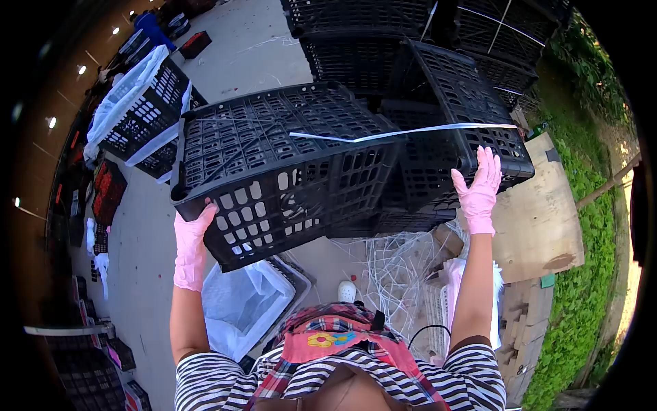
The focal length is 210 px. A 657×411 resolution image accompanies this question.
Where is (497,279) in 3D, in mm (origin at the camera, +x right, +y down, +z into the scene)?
(902, 349, 798)

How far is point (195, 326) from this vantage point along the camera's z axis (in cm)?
27.5

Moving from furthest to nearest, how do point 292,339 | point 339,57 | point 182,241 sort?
point 339,57 > point 182,241 > point 292,339

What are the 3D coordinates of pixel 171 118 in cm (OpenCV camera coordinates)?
(-68.8, -42.4, 66.9)

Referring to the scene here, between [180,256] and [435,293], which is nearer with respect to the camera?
[180,256]

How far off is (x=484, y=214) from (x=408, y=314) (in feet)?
3.561

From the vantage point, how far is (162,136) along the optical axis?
73.6cm

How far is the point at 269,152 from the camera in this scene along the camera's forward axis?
366 millimetres

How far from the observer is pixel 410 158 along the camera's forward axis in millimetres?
676

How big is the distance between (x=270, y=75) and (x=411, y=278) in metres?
2.185

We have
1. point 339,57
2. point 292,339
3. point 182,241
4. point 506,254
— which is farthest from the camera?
point 506,254

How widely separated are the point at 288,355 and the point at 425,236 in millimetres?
1229

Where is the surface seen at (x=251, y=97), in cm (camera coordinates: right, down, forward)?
(-20.1, -31.0, 47.5)

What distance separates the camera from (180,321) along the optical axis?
0.258 metres

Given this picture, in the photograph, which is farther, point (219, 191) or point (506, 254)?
point (506, 254)

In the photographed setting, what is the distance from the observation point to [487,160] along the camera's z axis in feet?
1.043

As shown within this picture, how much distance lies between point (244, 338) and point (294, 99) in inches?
38.51

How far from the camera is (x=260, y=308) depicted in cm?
100.1

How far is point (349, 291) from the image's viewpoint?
121.5 centimetres

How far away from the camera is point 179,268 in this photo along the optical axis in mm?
292

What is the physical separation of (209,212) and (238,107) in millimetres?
313

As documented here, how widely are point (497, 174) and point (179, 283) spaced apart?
2.100 ft

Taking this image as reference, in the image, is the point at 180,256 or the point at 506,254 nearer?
the point at 180,256
